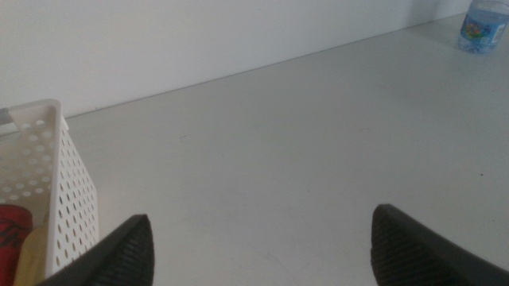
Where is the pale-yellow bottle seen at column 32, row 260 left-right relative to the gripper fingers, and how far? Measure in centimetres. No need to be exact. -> The left/right displacement of the pale-yellow bottle seen at column 32, row 260 relative to the tool tip is 22 cm to the left.
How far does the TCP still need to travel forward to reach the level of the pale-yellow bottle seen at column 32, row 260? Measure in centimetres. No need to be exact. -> Along the gripper's pointing direction, the pale-yellow bottle seen at column 32, row 260 lies ahead of the fingertips by 18 cm.
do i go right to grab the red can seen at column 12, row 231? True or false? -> False
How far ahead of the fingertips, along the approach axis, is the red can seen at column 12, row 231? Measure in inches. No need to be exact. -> The red can seen at column 12, row 231 lies ahead of the gripper tips, along the gripper axis, by 9 in.
